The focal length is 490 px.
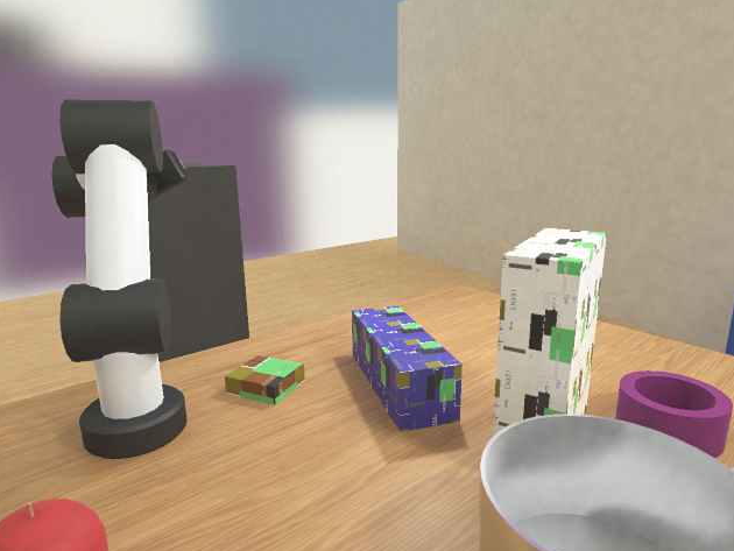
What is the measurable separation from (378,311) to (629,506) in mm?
401

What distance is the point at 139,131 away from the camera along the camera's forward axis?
527 millimetres

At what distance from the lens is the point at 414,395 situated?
0.532m

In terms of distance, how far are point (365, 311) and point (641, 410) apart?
36.7cm

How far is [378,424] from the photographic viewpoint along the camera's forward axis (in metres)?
0.555

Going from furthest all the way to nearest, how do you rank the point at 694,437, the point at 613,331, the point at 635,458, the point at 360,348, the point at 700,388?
the point at 613,331 → the point at 360,348 → the point at 700,388 → the point at 694,437 → the point at 635,458

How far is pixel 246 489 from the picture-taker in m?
0.452

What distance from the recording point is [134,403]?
0.509 m

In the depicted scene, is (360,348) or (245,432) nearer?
(245,432)

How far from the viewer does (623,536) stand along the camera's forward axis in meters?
0.386

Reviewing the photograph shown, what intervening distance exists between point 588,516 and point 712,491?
0.104 metres

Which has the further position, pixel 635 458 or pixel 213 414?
pixel 213 414

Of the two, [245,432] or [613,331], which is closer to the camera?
[245,432]

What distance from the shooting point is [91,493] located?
0.450 metres

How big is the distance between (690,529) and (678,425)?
0.489ft

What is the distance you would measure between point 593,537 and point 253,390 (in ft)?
1.304

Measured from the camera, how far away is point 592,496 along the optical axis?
0.402 m

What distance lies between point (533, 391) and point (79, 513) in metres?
0.358

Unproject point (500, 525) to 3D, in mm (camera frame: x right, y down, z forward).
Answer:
(80, 149, 289)

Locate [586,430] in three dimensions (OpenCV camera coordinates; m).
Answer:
(0.177, 0.125, 0.392)

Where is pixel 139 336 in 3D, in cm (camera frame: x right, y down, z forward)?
(-22.6, 6.0, 48.4)

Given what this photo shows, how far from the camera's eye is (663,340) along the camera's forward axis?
78.0cm

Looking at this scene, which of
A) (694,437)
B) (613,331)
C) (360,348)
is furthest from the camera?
(613,331)
